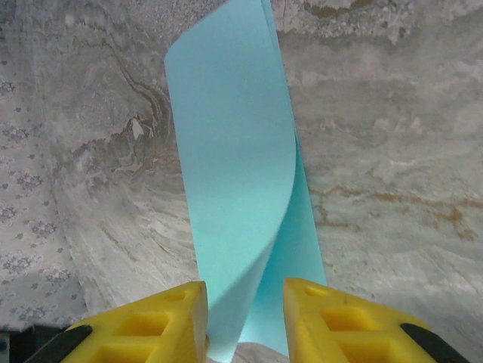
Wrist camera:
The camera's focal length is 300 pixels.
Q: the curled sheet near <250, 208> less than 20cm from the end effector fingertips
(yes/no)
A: yes
